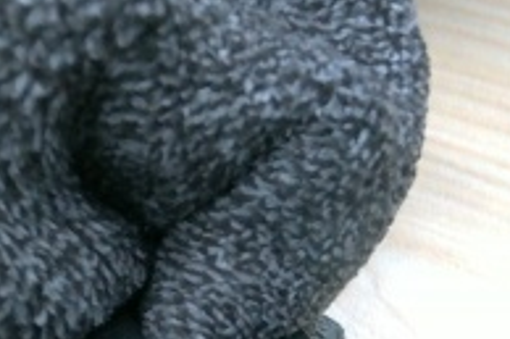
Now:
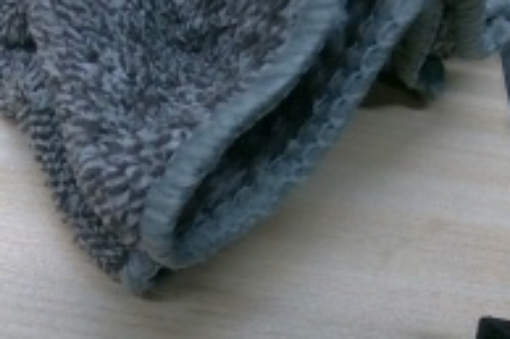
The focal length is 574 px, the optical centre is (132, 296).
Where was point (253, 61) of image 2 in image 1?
moved
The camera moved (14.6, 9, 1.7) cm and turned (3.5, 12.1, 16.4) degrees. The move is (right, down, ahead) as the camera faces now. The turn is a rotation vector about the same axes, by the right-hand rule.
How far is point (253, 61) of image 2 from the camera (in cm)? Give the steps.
In image 1: it moved, so can't triangulate
Depth ≈ 8.3 cm
